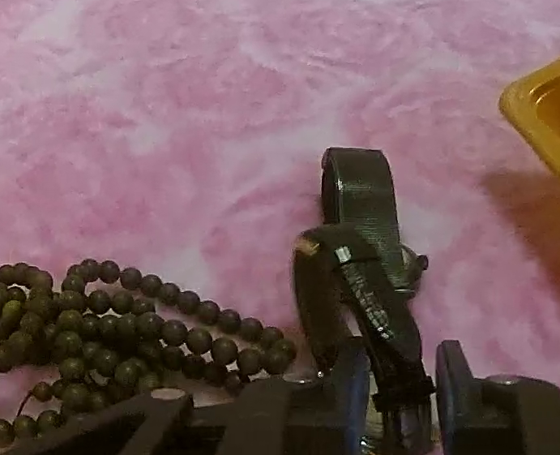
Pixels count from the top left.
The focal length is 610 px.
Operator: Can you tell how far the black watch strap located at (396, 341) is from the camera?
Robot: The depth is 0.144 m.
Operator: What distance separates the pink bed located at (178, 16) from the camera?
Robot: Looks like 0.417 m.
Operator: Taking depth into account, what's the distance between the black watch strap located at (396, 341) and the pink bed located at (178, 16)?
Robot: roughly 0.343 m
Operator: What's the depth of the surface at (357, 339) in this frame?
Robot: The depth is 0.148 m.
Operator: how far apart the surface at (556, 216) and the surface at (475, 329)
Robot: I'd say 0.086 m.
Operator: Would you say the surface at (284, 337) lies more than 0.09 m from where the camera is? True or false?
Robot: True.
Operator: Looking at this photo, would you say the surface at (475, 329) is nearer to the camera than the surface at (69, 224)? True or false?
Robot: True.
